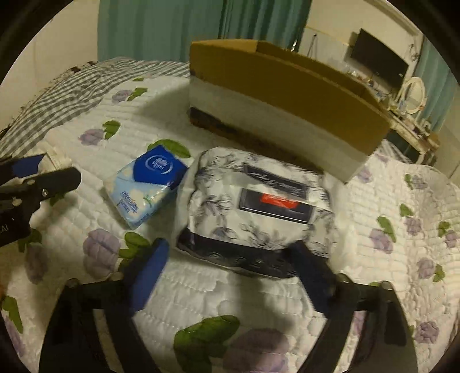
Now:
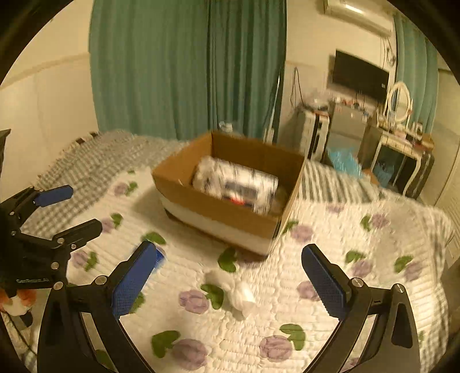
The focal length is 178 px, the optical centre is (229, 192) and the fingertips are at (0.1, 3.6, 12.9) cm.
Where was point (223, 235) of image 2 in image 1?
[294, 141]
